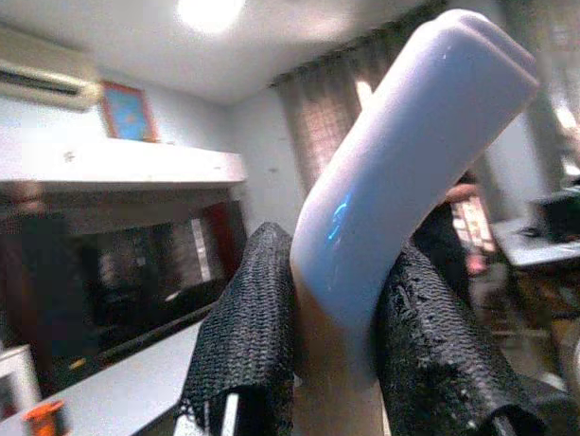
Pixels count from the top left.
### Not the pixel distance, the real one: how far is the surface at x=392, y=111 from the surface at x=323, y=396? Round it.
6 centimetres

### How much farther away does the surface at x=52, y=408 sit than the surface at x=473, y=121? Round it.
83 centimetres

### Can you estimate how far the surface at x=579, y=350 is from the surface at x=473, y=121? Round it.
132 centimetres

